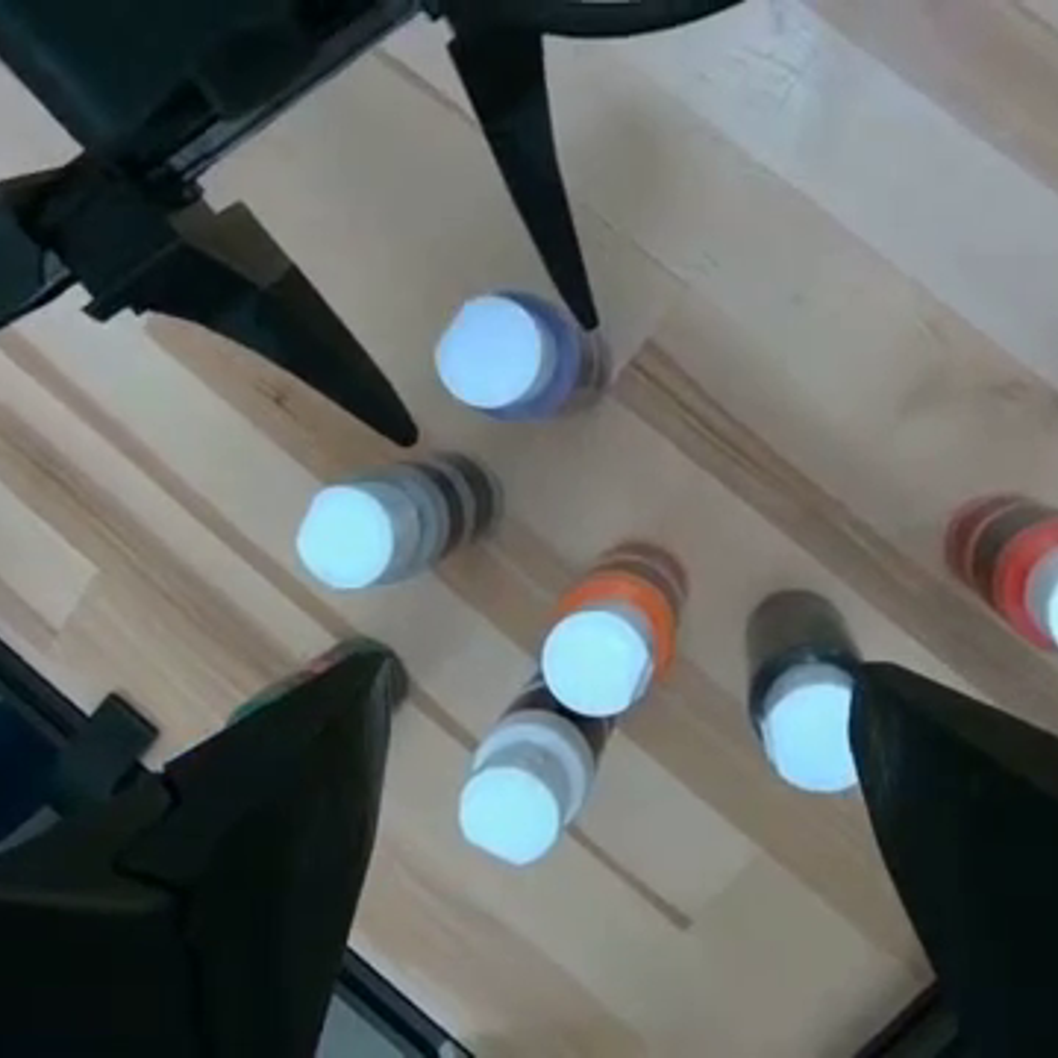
Would the robot find the white cap at x=492, y=351 narrow enough for its fingers, which open to 10 mm? Yes or no?
=> no
What should the robot do to move the white-capped paint bottle at x=389, y=518 to where the white cap at x=492, y=351 is? Give the distances along the camera's left/right, up/down and forward/back.
=> 26 mm to the right, 40 mm up, 11 mm back
